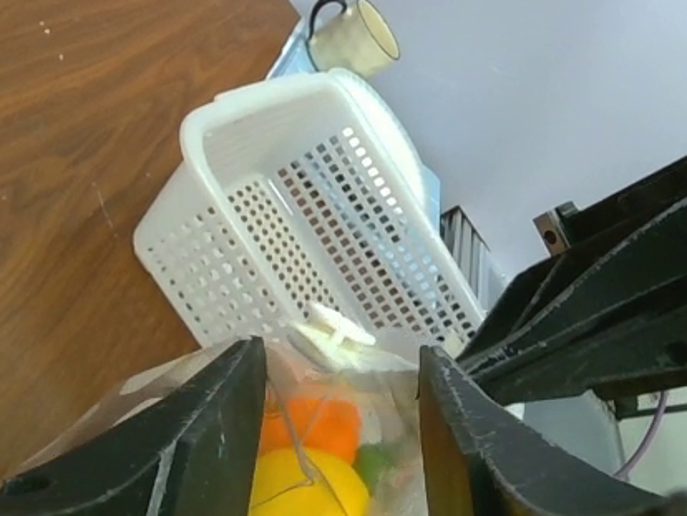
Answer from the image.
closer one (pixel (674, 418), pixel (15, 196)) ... Pixel (15, 196)
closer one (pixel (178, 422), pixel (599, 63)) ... Pixel (178, 422)
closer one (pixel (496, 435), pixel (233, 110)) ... Pixel (496, 435)
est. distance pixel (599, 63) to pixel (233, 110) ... 0.637 m
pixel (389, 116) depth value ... 0.830 m
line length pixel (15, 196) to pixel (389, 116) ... 0.537 m
